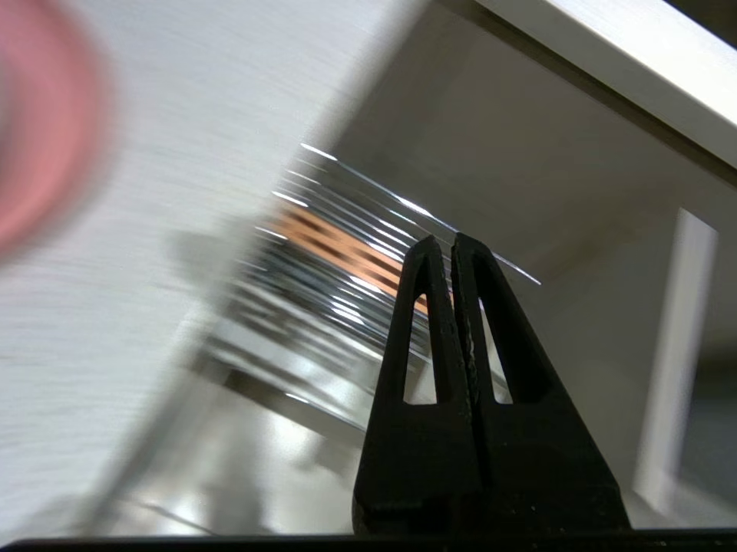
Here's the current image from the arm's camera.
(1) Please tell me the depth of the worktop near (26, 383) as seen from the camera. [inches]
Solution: Approx. 10.0 in
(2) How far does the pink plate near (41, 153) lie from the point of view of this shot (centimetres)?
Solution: Approx. 29.8 cm
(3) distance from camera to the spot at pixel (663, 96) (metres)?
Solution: Approx. 0.457 m
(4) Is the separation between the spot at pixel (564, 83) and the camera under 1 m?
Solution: Yep
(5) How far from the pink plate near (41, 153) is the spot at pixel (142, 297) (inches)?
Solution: Approx. 4.1 in
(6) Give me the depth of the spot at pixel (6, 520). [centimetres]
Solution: Approx. 23.3 cm
